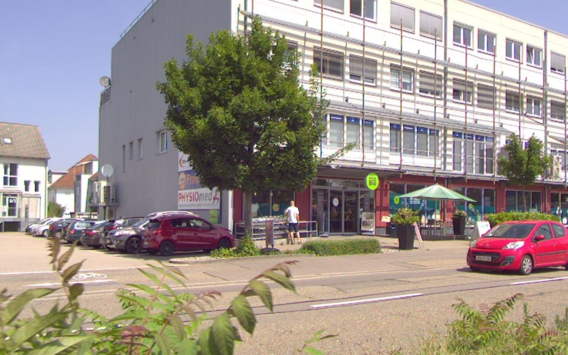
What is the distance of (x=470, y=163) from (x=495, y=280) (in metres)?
22.0

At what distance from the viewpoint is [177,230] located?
59.7 feet

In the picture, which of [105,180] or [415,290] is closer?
[415,290]

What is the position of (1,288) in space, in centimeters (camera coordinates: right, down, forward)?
(-566, 213, 923)

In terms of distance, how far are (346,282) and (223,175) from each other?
18.5 ft

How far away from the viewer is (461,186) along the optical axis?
104 ft

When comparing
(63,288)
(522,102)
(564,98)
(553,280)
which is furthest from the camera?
(564,98)

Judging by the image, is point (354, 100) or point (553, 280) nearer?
point (553, 280)

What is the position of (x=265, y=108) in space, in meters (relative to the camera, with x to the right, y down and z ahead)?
(-0.60, -2.01, 15.12)

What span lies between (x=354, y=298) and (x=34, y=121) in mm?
56816

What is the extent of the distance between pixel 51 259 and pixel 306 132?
8.65 m

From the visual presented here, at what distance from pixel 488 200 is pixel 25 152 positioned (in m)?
43.2

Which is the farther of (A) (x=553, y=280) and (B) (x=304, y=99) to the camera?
(B) (x=304, y=99)

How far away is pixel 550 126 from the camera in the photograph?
3787 centimetres

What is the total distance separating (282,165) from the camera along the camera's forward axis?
15.5 metres

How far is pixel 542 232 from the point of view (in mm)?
14375

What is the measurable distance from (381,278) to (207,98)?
7.53 metres

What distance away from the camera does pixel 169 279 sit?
10950 millimetres

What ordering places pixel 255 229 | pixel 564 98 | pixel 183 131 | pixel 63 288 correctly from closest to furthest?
pixel 63 288 < pixel 183 131 < pixel 255 229 < pixel 564 98

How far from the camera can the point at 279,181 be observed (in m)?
15.8

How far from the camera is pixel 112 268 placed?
1219cm

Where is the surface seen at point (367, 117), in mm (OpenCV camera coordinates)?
(4496, -3112, 27443)

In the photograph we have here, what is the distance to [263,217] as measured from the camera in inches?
752
